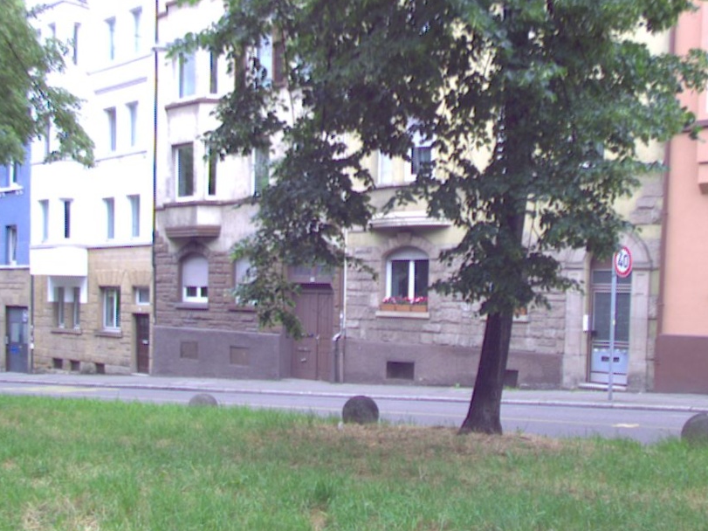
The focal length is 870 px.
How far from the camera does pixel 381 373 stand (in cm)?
2297

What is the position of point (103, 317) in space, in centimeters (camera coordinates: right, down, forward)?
(-942, 191, 3254)

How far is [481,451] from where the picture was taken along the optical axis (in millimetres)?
7589

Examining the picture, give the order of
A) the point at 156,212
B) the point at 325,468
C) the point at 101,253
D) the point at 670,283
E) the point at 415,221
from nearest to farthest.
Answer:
the point at 325,468 → the point at 670,283 → the point at 415,221 → the point at 156,212 → the point at 101,253

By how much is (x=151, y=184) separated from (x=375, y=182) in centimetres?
2303

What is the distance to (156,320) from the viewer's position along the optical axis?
2986cm

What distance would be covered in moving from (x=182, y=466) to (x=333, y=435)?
2.34 m

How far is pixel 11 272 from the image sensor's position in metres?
37.0

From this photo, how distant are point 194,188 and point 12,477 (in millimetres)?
24168

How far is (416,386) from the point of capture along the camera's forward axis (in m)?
22.1

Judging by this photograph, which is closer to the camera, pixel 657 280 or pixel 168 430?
pixel 168 430

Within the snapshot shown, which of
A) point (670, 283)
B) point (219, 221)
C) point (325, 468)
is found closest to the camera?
point (325, 468)

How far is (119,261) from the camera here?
104 ft

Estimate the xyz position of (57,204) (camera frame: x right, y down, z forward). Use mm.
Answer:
(-11149, -2202, 32836)

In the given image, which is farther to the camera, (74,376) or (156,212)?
(74,376)

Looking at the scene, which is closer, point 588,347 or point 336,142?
point 336,142

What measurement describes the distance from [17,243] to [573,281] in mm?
33093

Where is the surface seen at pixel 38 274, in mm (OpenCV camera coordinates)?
(-12089, 371, 33334)

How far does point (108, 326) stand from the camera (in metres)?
32.8

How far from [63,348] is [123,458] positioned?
27847 millimetres

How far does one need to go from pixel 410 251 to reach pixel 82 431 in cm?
1329

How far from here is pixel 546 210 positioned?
836 cm

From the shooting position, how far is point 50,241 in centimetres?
3286
